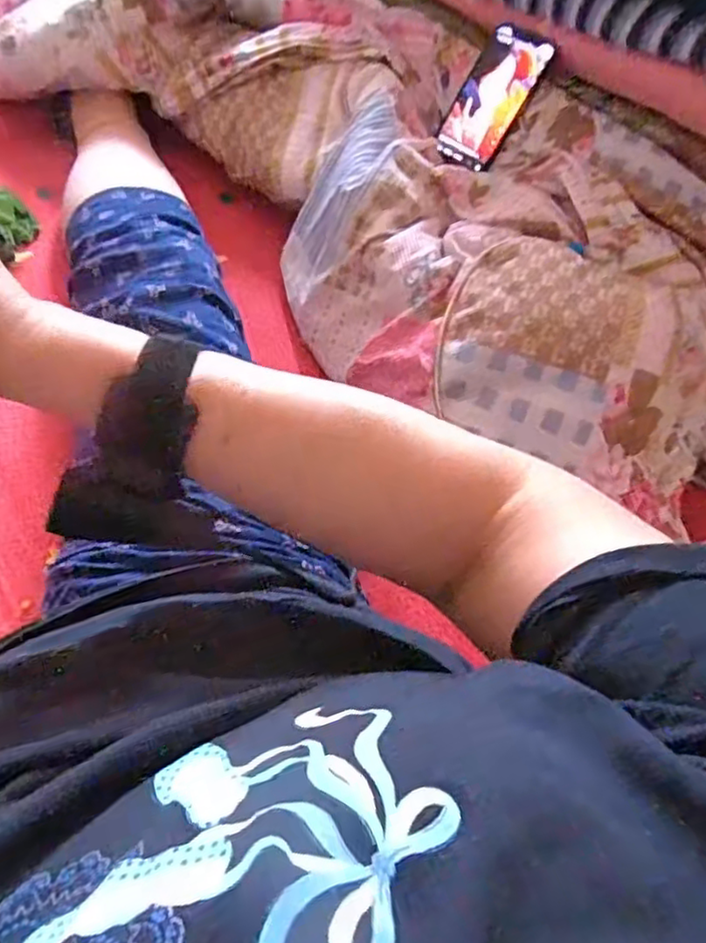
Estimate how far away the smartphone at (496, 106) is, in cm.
67.5
